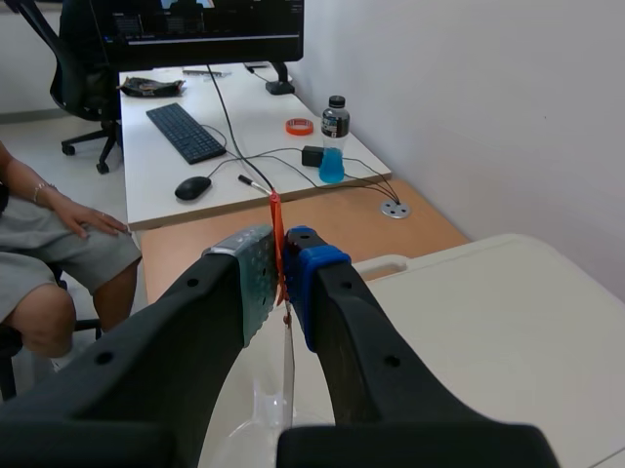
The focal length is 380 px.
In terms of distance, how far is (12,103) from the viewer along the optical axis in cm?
253.4

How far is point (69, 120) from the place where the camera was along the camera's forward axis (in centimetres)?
270.3

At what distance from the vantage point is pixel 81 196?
2046 millimetres

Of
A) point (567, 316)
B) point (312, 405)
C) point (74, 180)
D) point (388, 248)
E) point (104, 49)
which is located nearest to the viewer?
point (312, 405)

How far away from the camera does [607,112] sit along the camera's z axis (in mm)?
561

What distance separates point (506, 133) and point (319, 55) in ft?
2.780

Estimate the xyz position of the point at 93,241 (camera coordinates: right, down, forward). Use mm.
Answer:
(-657, 29, 1104)

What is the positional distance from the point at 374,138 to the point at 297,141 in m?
0.234

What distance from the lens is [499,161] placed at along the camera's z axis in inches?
29.92

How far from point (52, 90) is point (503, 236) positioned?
8.232 feet

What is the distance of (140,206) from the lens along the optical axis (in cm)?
90.0

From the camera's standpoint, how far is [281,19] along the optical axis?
3.843 feet

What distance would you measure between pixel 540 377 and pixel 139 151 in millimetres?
1092

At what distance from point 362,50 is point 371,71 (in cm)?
7.6

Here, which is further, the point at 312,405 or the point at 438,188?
the point at 438,188

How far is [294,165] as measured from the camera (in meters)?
1.066

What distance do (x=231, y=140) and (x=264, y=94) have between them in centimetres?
39.1

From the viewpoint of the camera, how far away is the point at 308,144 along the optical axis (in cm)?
116.0

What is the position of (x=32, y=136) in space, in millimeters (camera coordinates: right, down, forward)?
(-1920, -642, 2530)

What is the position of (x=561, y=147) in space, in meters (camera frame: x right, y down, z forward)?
(0.410, -0.142, 0.638)

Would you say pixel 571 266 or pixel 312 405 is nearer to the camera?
pixel 312 405

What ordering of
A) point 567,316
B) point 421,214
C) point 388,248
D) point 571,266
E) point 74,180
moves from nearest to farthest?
point 567,316
point 571,266
point 388,248
point 421,214
point 74,180

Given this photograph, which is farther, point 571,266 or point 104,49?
point 104,49
